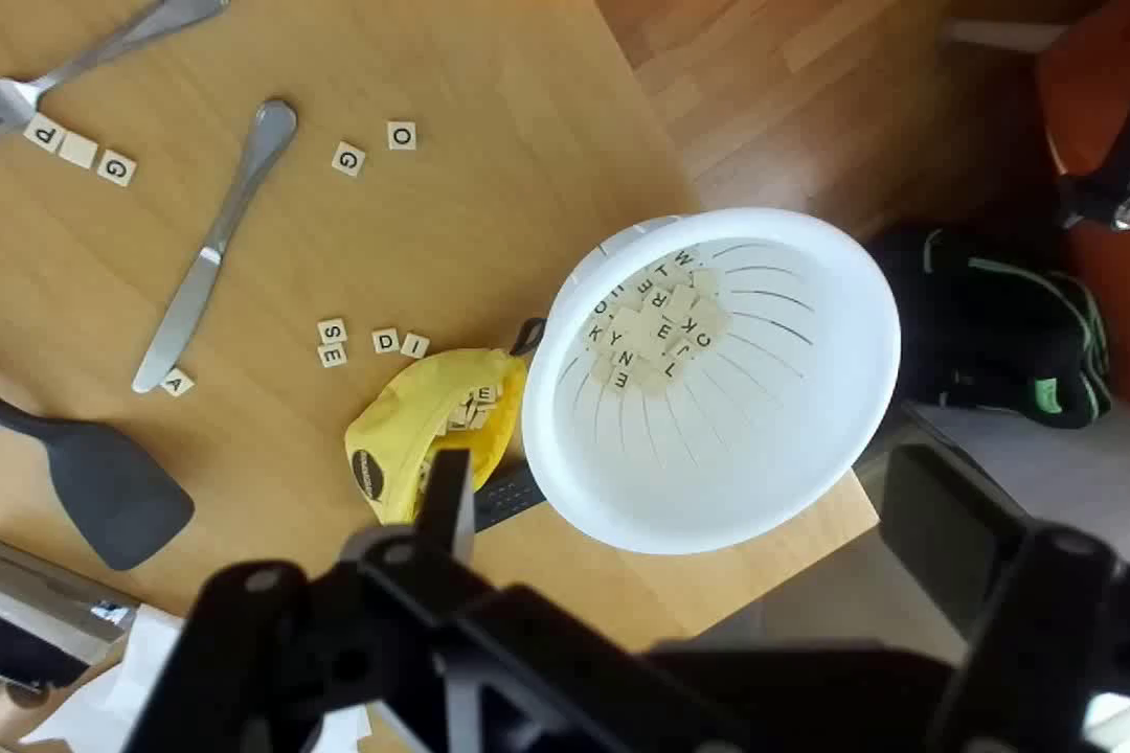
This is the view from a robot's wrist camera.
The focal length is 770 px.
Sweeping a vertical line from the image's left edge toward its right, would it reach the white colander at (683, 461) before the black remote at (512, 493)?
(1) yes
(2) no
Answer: (2) no
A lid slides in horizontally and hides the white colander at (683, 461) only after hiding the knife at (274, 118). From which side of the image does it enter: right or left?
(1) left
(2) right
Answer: (1) left
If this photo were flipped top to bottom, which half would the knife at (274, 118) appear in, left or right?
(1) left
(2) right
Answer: (1) left
